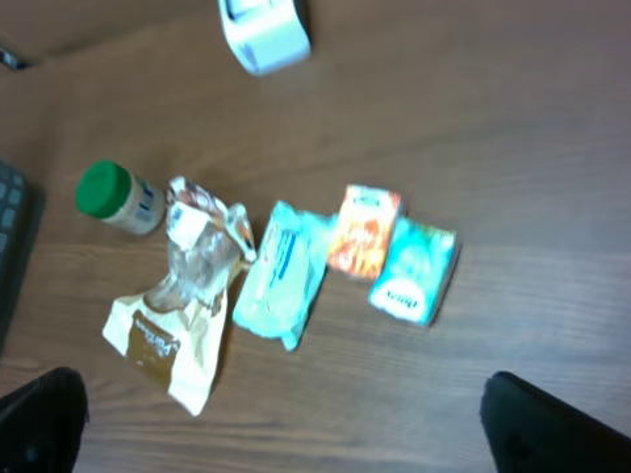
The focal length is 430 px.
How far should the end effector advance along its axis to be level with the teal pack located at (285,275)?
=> 27.5 cm.
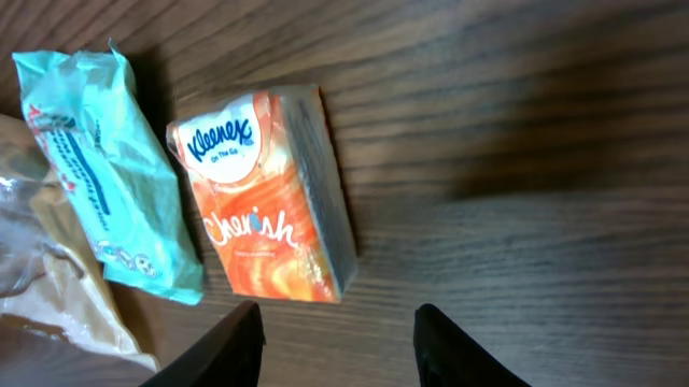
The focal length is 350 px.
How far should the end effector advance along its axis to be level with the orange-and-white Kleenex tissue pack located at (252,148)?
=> 3.2 cm.
